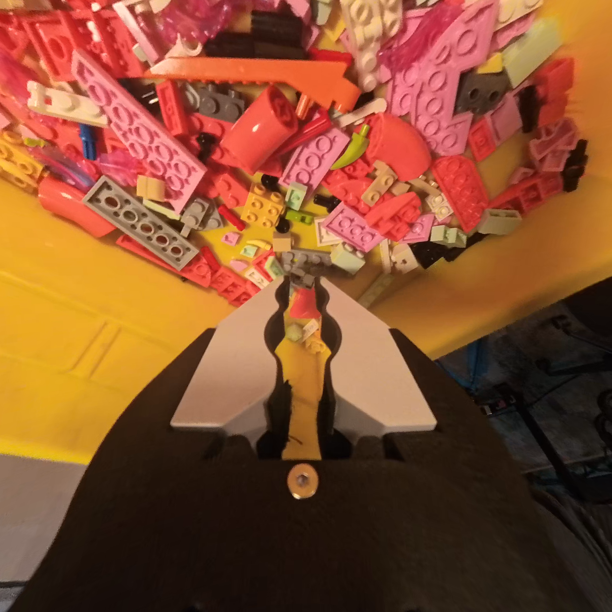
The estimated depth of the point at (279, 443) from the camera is 0.140 m.
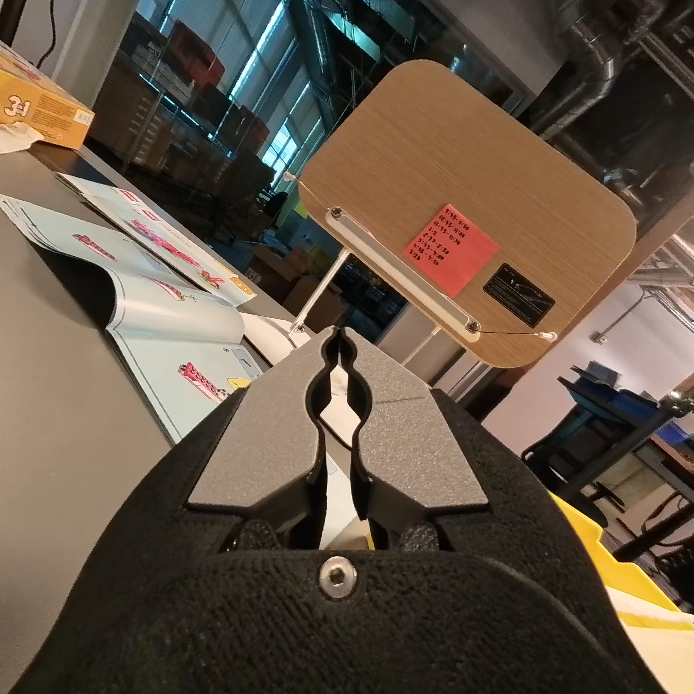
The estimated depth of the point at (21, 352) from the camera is 0.161 m.
